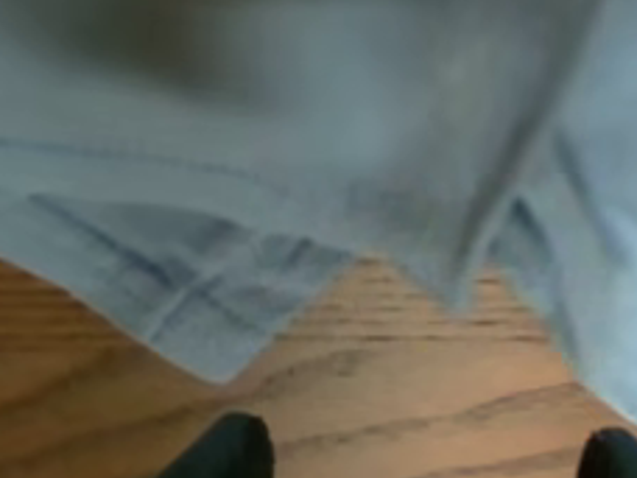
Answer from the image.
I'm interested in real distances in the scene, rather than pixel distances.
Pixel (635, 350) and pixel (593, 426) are 2.3 centimeters apart.
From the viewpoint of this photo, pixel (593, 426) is 18.8 centimeters away.
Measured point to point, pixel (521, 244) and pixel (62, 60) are 8.3 centimeters apart.
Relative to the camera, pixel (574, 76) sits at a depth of 10.7 centimeters.
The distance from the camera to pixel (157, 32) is 12.3 centimeters.
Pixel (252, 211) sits 15.1 centimeters from the camera.
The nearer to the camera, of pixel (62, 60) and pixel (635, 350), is pixel (62, 60).
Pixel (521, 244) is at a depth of 16.1 centimeters.
